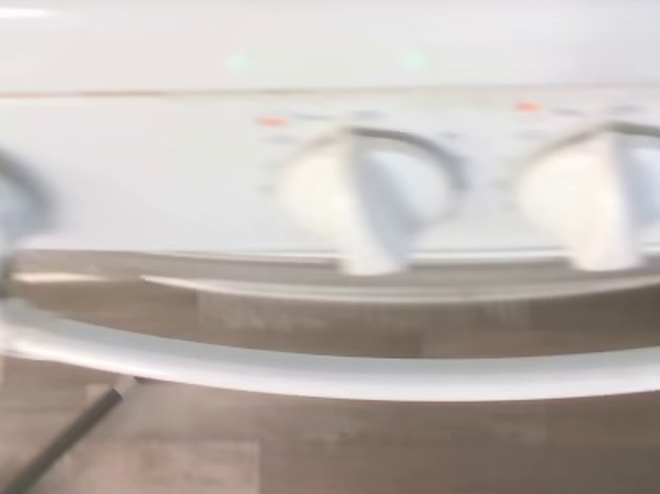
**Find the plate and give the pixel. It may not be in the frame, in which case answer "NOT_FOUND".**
NOT_FOUND

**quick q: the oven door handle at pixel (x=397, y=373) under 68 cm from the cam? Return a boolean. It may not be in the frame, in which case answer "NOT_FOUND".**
true

